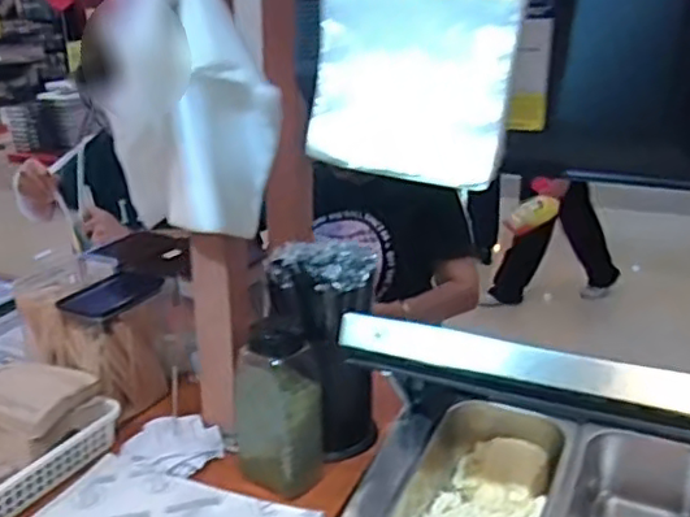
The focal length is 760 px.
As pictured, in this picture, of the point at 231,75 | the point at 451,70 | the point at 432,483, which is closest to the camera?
the point at 451,70

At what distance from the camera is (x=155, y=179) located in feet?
2.812

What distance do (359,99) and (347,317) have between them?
20.5 cm

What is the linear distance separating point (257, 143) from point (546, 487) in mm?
539

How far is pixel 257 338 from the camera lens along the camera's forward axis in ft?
2.857

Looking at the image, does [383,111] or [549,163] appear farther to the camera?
[549,163]

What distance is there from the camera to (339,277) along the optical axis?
3.006 feet

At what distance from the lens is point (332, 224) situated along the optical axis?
1600 mm

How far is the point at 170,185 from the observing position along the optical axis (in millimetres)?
842

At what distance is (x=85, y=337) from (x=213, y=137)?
34.7cm

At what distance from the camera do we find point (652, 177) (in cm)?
76.0

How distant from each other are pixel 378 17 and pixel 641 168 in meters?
0.295

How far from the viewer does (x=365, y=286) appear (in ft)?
3.013

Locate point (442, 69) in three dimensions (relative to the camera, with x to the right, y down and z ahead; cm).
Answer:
(8.6, -16.9, 69.9)

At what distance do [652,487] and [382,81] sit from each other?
63.2 cm

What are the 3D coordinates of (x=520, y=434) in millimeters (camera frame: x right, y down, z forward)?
(227, 231, 1008)

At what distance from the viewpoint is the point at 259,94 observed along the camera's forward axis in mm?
811

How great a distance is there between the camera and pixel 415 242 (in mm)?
1708

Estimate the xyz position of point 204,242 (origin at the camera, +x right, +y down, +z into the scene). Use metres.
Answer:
(-0.169, -0.019, 0.903)

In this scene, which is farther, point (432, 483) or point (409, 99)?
point (432, 483)

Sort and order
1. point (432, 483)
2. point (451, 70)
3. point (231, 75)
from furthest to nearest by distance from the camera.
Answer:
point (432, 483), point (231, 75), point (451, 70)

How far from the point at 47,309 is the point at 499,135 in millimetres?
636
